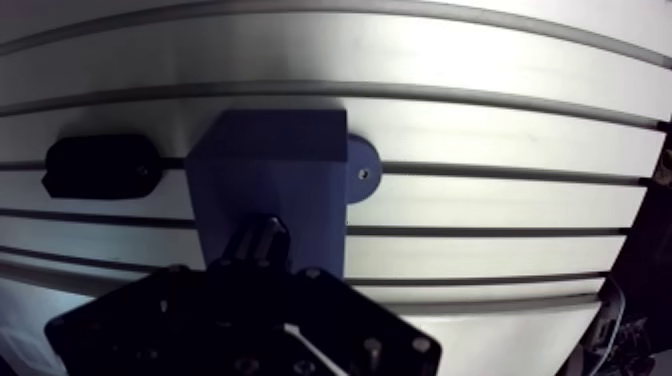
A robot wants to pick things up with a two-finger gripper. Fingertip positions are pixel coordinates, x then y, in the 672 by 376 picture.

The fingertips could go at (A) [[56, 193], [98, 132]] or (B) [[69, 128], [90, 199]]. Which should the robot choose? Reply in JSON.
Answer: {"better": "B", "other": "slips"}

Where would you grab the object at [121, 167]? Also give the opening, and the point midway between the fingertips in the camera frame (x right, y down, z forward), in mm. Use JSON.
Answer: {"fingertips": [[105, 111], [123, 213]], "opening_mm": 82, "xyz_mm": [-154, -23, 239]}

